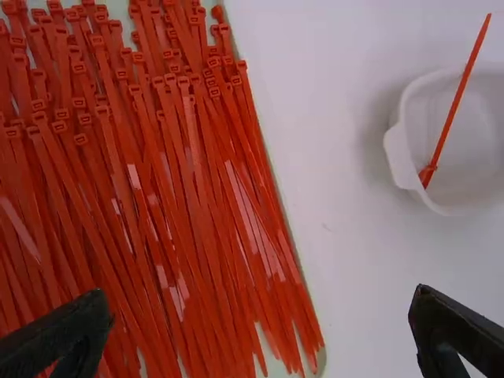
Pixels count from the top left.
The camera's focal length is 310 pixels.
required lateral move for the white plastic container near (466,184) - Right.
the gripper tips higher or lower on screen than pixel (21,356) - Higher.
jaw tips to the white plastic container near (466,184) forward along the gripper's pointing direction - 0.252 meters.
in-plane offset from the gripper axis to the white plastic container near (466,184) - Right: 0.241 meters, down: 0.076 meters.
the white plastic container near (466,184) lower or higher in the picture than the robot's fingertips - Higher.
